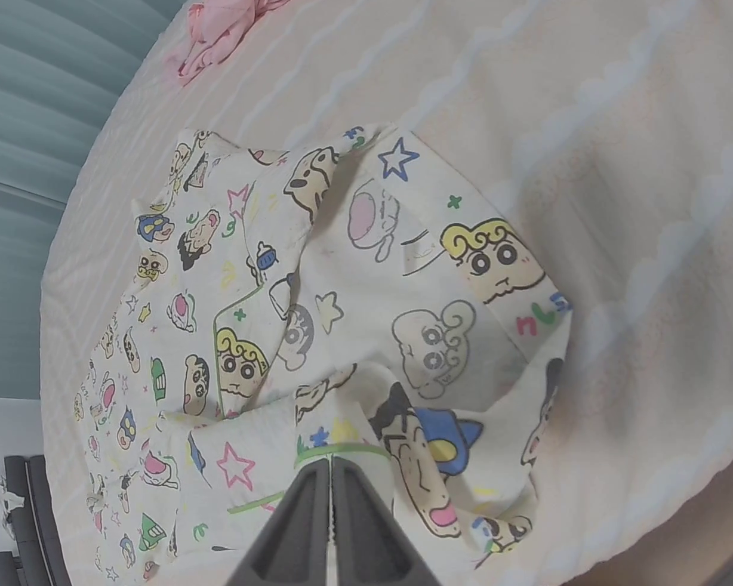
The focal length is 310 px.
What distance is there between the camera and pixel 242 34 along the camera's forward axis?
32.5 cm

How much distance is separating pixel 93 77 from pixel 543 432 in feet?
5.400

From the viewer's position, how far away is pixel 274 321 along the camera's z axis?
194 millimetres

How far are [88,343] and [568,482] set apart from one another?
642 mm

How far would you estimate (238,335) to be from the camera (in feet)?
0.629

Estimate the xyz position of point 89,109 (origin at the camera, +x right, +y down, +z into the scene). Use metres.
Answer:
(-1.134, -0.801, 0.861)

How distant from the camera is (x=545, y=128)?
135 mm

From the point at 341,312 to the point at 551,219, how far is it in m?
0.112

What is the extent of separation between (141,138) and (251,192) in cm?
48.9

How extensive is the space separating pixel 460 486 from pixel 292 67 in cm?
34.1

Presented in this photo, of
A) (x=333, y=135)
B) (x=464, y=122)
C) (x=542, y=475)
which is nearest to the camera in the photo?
(x=542, y=475)

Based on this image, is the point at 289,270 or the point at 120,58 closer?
the point at 289,270

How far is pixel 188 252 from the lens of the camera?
25.3 cm

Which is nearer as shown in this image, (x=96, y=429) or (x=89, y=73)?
(x=96, y=429)

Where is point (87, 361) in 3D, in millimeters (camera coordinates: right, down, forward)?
(-479, 118, 394)

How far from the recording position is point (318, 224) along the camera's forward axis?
0.188 metres

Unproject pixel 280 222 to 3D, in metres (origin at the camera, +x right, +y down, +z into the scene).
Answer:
(-0.051, -0.042, 0.178)

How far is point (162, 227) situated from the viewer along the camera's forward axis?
280 mm

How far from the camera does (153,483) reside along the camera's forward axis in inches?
7.87

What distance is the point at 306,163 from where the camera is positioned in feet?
0.569

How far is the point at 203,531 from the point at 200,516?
12 millimetres

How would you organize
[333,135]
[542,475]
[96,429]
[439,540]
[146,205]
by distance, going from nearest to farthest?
[439,540]
[542,475]
[333,135]
[146,205]
[96,429]

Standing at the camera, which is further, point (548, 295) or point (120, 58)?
point (120, 58)
